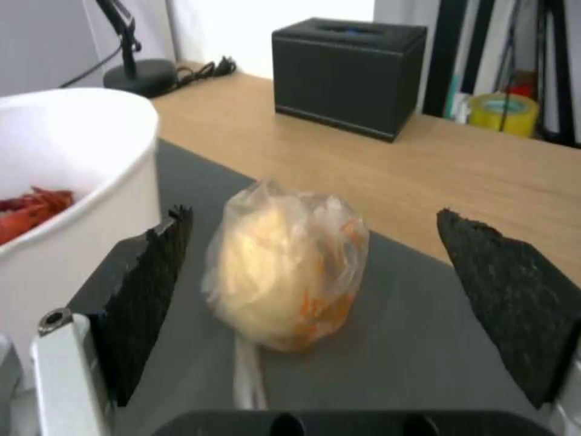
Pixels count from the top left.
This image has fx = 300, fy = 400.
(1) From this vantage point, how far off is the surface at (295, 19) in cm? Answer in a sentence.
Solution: The surface at (295, 19) is at a depth of 56.4 cm.
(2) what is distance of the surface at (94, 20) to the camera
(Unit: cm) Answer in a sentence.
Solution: Seen from the camera, the surface at (94, 20) lies at a depth of 94.2 cm.
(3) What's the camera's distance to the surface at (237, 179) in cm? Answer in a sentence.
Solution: The surface at (237, 179) is at a depth of 34.6 cm.
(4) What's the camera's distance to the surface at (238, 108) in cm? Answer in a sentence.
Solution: The estimated depth of the surface at (238, 108) from the camera is 52.0 cm.
